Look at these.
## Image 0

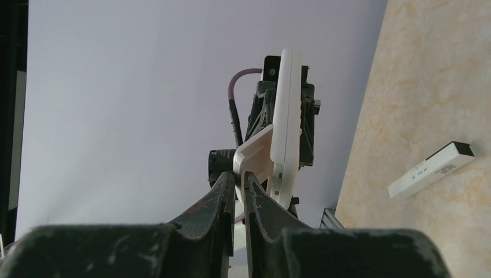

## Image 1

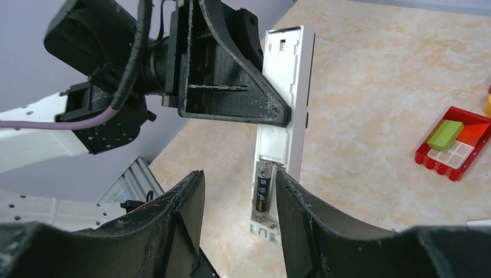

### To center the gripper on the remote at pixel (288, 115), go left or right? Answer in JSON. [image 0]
{"answer": "right"}

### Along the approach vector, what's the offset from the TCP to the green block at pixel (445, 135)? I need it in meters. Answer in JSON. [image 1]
{"answer_m": 0.173}

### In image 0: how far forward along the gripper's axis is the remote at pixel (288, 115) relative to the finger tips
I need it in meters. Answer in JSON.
{"answer_m": 0.029}

